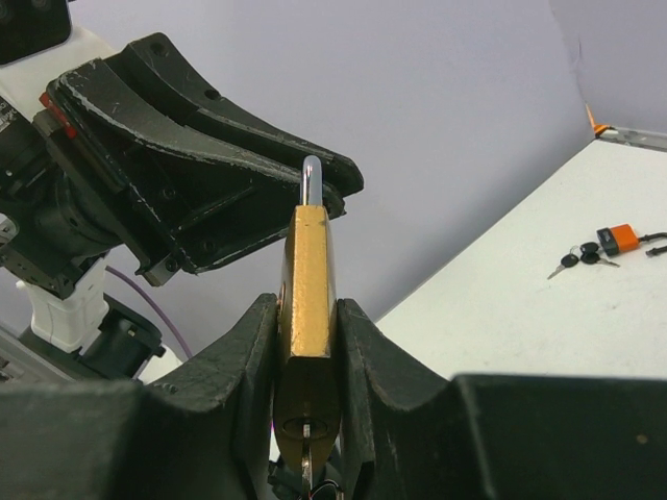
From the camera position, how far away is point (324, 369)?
100 millimetres

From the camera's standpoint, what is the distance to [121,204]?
0.638 ft

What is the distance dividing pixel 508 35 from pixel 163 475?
2.924 ft

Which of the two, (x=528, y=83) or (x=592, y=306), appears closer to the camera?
(x=592, y=306)

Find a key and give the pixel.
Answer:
(305,463)

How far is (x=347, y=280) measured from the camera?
2.807 ft

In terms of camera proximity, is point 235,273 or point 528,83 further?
point 528,83

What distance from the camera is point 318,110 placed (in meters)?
0.716

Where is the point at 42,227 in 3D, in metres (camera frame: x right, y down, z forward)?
(-0.181, -0.014, 0.272)

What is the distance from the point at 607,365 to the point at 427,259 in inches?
15.27

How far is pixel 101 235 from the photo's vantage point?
0.247 meters

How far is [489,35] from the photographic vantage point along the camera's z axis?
76.9 centimetres

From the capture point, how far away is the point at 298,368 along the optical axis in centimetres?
9.9

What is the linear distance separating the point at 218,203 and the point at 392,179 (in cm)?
63.1

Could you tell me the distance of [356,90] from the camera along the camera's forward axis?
725mm

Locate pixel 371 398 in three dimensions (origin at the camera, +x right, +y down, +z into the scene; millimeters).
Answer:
(6, 24, 75)

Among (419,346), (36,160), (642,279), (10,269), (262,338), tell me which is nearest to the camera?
(262,338)

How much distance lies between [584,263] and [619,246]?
0.052 meters
